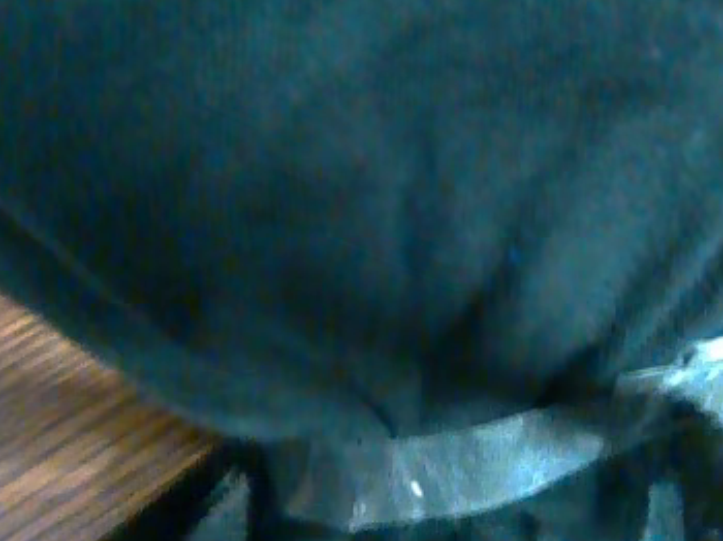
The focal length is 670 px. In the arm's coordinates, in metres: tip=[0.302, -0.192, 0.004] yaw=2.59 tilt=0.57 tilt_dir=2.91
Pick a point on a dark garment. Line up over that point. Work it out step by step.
Dark garment: at (414, 151)
Going straight down, the gripper lands at: (439, 448)
Gap right in the picture ≈ -0.002 m
Gap up in the picture ≈ 0.043 m
Picture right, in the arm's axes = (cos(yaw), sin(yaw)) = (cos(2.59), sin(2.59)) = (-0.852, 0.524)
Picture up, in the arm's axes = (-sin(yaw), cos(yaw)) = (-0.524, -0.852)
Move = gap right × picture right + gap up × picture up = -0.002 × (-0.852, 0.524) + 0.043 × (-0.524, -0.852) = (-0.021, -0.038) m
Target = tip + move = (0.302, -0.192) + (-0.021, -0.038) = (0.281, -0.230) m
Length of the move = √((-0.021)² + (-0.038)²) = 0.043 m
Lined up to begin with (within 0.02 m)? 0.043 ≥ 0.02, so no
